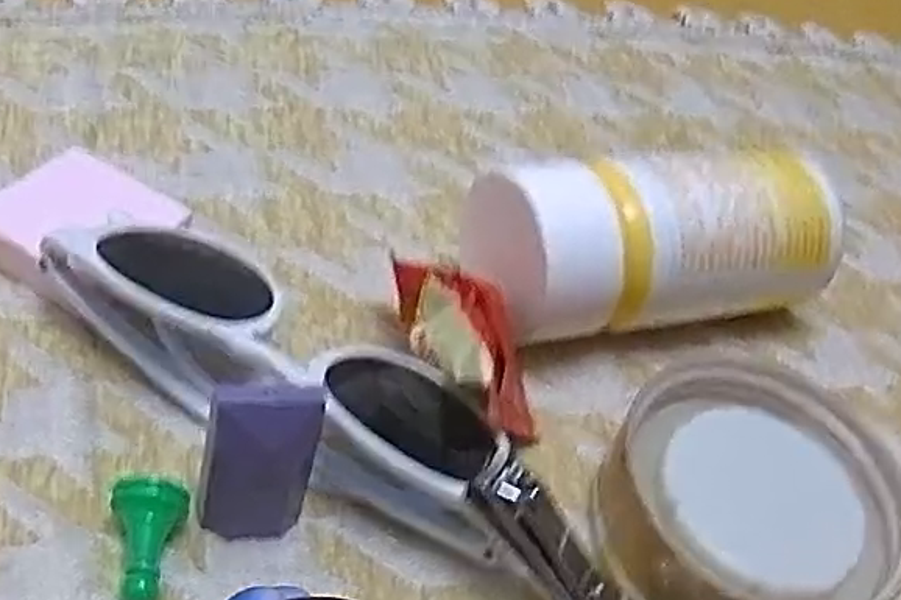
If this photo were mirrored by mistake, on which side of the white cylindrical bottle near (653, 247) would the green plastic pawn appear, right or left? right
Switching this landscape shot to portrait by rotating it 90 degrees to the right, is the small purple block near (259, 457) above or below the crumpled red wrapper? above
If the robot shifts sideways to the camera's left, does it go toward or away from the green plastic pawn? toward
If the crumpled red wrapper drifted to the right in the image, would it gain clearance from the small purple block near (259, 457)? yes
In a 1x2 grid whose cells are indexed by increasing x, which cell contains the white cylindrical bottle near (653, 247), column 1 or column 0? column 1
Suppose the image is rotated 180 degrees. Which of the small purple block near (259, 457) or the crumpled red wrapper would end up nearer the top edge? the small purple block
